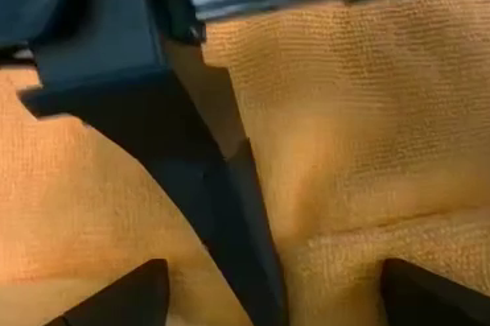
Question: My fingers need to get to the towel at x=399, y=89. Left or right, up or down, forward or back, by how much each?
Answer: right by 3.0 cm, then up by 4.5 cm, then forward by 2.4 cm

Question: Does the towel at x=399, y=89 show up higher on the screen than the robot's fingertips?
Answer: yes

